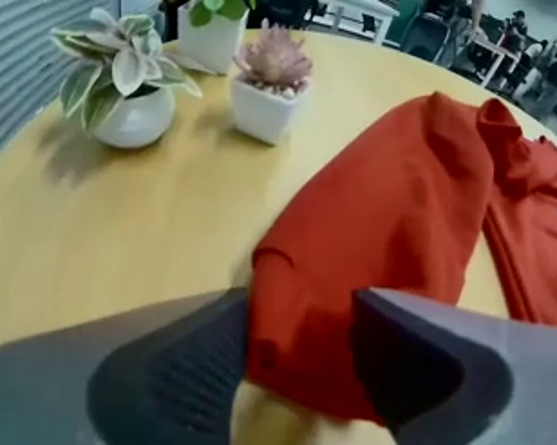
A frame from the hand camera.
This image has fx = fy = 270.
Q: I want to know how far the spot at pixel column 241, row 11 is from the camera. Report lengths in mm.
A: 187
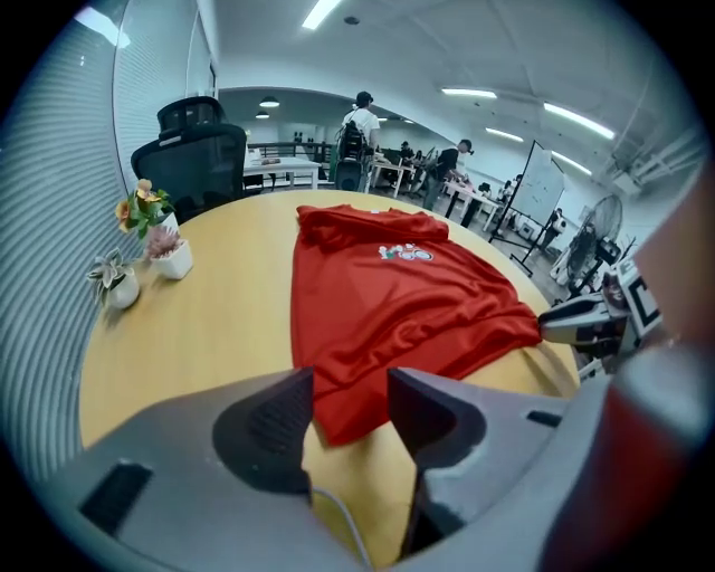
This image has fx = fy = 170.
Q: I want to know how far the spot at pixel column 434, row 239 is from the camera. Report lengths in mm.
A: 358
